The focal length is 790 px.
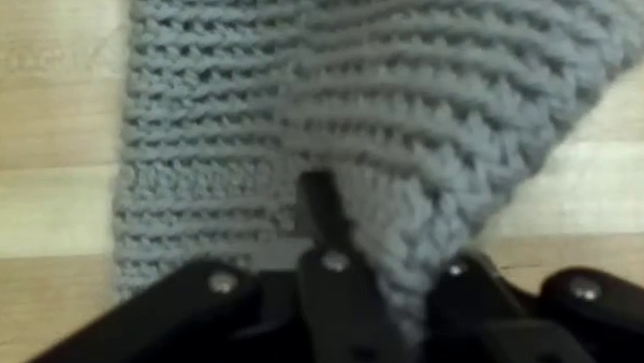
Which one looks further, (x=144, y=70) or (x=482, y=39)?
(x=144, y=70)

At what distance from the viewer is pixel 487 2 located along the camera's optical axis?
14.7 centimetres

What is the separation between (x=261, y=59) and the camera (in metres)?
0.220

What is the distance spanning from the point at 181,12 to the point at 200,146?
0.039 m

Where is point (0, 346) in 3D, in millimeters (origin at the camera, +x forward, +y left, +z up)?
(232, 98, -51)

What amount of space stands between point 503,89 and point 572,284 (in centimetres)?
3.5

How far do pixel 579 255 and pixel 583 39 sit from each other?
124 millimetres

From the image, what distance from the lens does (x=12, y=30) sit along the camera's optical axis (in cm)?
22.2

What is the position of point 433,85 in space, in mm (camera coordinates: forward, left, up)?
(146, -20, 18)

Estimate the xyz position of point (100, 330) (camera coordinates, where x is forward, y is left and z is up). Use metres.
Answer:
(0.104, 0.030, -0.020)

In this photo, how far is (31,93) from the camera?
0.739 ft

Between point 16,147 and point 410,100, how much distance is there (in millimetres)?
132

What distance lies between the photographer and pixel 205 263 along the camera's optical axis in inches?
4.77

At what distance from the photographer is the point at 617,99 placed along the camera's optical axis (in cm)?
24.8

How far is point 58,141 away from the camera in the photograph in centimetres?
22.8

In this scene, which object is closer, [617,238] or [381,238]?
[381,238]

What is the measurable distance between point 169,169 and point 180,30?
0.040 meters

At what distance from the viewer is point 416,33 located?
6.13 inches

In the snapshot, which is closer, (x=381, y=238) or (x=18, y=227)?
(x=381, y=238)

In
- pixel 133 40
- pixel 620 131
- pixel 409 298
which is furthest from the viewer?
pixel 620 131

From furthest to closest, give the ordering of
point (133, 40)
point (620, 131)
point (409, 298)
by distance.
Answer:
point (620, 131) → point (133, 40) → point (409, 298)

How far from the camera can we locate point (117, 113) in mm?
229

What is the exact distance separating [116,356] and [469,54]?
82mm
